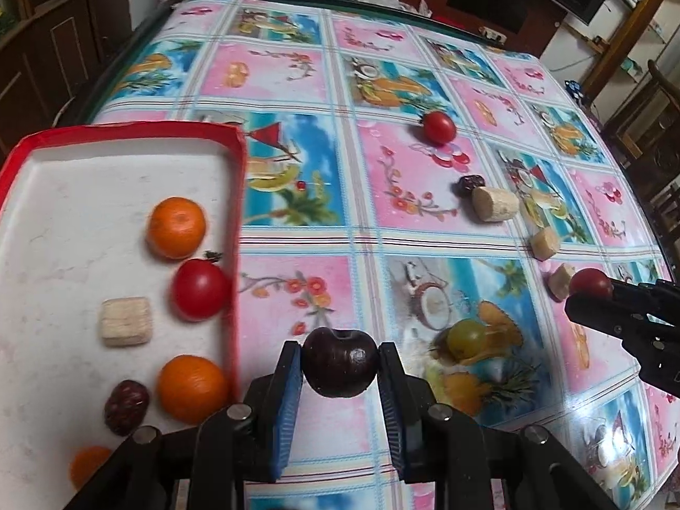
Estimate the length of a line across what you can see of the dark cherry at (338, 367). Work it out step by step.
Actual size ≈ 2.6 cm
Opposite edges: (336, 398), (342, 329)
Apparent size = √((342 − 336)² + (398 − 329)²) = 69 px
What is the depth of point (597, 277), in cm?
16.1
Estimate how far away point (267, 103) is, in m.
0.27
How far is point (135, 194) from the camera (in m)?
0.19
